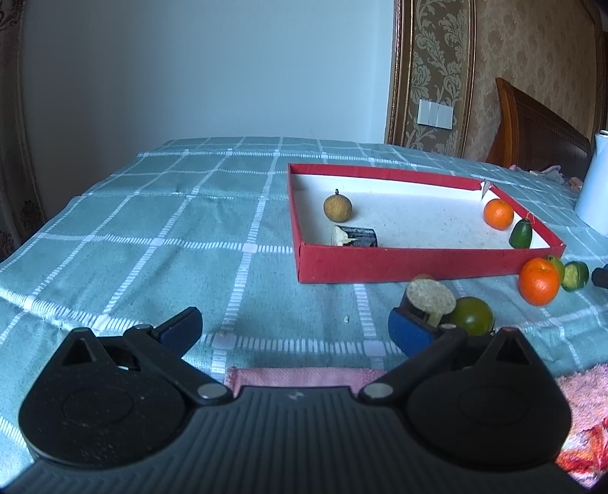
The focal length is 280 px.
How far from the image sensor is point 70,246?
0.229 metres

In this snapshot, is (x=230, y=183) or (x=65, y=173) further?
(x=65, y=173)

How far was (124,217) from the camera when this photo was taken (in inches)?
11.16

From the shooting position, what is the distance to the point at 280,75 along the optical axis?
0.761 meters

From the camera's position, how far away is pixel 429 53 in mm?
739

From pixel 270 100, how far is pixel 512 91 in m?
1.112

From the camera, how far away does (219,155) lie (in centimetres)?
50.5

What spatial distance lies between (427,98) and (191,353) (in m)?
1.022

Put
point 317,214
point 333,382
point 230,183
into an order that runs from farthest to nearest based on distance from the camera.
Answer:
point 230,183 → point 317,214 → point 333,382

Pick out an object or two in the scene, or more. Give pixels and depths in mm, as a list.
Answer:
- dark block (357, 241): 199 mm
- red tray (418, 262): 199 mm
- checked tablecloth (159, 236): 255 mm

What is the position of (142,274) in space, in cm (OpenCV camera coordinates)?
(-12.3, 2.7, 20.4)

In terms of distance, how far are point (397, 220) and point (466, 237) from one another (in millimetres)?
86

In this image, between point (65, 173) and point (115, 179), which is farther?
point (65, 173)

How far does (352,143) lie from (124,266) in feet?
1.892

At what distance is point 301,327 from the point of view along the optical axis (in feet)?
0.565

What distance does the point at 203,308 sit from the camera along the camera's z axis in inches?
7.16

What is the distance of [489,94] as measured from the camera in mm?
929

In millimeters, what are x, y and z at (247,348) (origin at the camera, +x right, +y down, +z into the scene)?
(-28, 63, 155)
